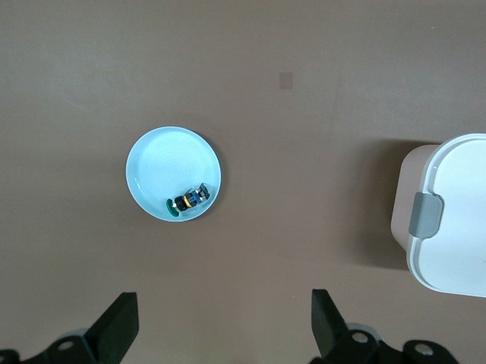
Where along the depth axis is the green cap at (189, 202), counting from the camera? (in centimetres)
That's 55.0 cm.
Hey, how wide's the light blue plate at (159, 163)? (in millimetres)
It measures about 187 mm.
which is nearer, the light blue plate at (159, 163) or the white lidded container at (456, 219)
The white lidded container sits closer.
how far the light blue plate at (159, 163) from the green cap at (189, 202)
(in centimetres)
Best guess: 10.2 cm.
